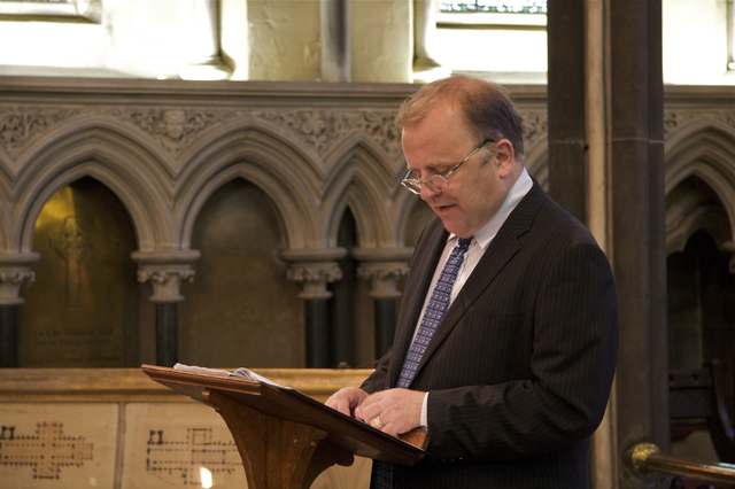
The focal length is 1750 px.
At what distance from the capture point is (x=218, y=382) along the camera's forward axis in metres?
2.53

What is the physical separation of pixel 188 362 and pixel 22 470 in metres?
5.84

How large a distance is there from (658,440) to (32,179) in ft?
17.3

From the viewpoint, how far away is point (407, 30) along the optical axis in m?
11.4

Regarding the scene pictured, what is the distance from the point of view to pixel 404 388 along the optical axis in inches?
111

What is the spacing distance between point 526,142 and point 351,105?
1.16 m

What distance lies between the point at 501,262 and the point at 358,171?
322 inches

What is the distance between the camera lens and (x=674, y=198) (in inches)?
489

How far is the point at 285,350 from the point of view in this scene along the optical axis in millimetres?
11461

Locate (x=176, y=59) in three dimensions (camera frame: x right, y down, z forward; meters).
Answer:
(-1.21, -1.17, 11.04)

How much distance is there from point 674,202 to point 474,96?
32.4 ft

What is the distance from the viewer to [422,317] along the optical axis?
3.05m

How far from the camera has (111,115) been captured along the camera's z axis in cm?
1020

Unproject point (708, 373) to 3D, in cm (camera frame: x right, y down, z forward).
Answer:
(188, 71, 964)

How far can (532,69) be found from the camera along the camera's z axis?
1195 centimetres

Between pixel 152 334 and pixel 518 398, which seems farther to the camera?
pixel 152 334

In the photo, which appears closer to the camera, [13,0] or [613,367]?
[613,367]

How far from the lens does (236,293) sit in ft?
37.4

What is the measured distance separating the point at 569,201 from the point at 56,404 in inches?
70.5

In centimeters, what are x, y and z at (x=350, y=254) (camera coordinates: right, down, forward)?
(-11, 6, 1154)
